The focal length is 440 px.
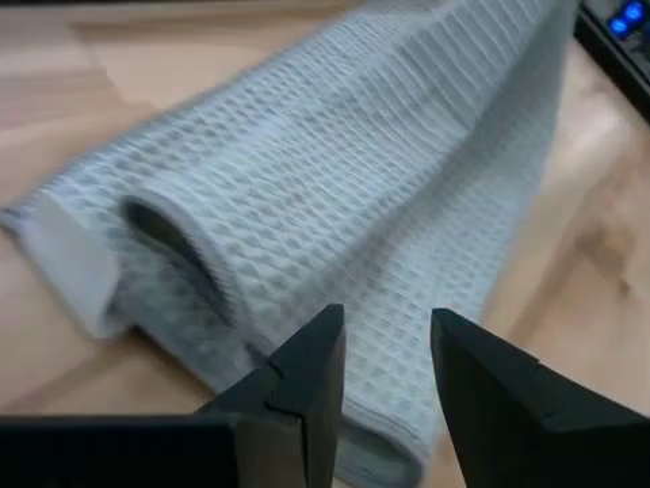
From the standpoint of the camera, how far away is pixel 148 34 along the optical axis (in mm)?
198

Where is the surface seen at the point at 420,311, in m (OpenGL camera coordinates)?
(0.041, -0.029, -0.185)

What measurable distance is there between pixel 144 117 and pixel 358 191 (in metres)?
0.090

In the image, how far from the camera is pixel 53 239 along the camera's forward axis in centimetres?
13.3

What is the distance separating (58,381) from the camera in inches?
4.84

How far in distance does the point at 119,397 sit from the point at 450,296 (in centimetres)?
13.8

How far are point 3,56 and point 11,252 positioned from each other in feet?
0.256

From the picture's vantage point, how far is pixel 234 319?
0.133 m

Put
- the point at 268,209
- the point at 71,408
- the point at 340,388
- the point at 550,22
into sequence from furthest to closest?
the point at 550,22 → the point at 268,209 → the point at 71,408 → the point at 340,388

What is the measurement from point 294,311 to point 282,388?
7.6 cm

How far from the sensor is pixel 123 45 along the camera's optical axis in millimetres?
189

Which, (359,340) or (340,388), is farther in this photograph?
(359,340)

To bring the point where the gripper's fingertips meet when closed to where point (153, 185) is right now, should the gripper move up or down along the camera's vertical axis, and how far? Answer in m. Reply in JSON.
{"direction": "up", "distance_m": 0.039}

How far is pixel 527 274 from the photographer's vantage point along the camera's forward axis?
247 millimetres

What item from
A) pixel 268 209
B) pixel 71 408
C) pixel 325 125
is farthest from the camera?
pixel 325 125

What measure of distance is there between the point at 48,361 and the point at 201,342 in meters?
0.041

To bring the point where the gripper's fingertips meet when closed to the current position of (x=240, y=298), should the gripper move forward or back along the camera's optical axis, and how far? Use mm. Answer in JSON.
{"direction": "forward", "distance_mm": 19}

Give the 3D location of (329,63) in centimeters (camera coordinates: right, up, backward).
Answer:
(0.3, 9.5, -23.1)

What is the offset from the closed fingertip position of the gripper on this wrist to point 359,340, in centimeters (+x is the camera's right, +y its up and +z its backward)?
(-0.3, -1.6, -5.6)

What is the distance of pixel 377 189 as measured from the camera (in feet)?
0.621

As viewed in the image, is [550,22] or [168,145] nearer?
[168,145]

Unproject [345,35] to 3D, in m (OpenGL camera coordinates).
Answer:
(0.012, 0.118, -0.249)

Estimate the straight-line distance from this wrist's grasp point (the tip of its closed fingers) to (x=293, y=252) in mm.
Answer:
48

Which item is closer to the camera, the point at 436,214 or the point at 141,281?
the point at 141,281

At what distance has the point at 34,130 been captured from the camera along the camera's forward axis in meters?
0.154

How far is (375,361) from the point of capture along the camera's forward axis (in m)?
0.163
